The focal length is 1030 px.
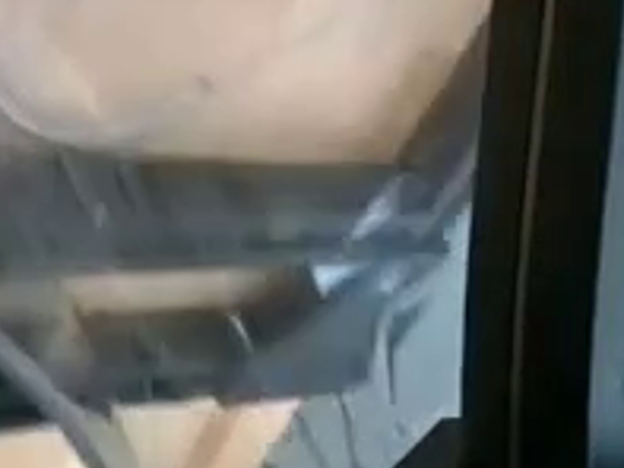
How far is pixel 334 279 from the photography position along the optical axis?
31.4cm

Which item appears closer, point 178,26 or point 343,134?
point 178,26

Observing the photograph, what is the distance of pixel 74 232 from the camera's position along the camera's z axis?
0.838ft

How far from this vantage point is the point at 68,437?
0.321 m

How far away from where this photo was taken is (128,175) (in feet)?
0.837

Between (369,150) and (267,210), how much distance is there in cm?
3.9

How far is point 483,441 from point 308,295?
0.240 metres

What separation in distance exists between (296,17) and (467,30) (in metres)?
0.057

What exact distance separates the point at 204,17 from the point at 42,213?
0.194ft

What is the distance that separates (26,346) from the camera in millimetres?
278

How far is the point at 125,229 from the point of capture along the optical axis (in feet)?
0.843

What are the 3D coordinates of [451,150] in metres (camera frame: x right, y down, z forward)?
(0.043, -0.025, 0.309)

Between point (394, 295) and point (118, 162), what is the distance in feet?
0.377

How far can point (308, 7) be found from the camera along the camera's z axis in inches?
9.80

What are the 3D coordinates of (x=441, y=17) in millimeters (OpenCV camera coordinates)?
(35, -58, 275)

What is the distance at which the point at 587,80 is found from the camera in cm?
7.2

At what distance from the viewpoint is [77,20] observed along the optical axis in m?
0.220

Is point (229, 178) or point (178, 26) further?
point (229, 178)

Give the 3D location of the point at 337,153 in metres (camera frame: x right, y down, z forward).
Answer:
(0.008, -0.023, 0.294)

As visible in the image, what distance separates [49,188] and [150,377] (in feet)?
0.288

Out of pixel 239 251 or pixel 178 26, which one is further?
pixel 239 251
